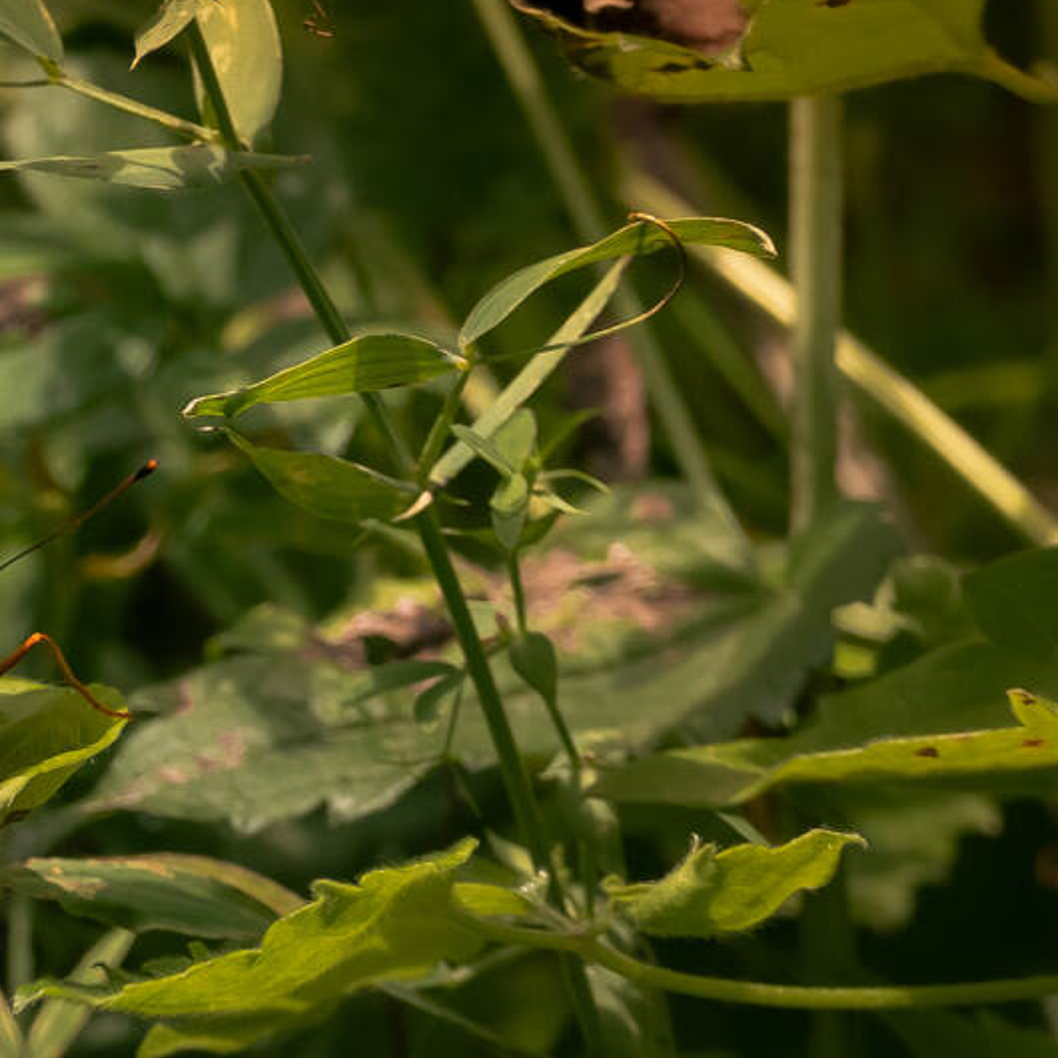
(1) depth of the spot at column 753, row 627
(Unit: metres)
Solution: about 0.196 m
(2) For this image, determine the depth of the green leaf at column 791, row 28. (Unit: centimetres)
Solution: about 18.0 cm
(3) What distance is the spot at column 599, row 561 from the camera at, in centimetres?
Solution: about 20.3 cm
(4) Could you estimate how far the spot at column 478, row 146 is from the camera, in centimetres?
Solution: about 25.3 cm
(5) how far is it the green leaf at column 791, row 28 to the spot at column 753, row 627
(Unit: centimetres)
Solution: about 4.4 cm
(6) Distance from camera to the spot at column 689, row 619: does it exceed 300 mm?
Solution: no
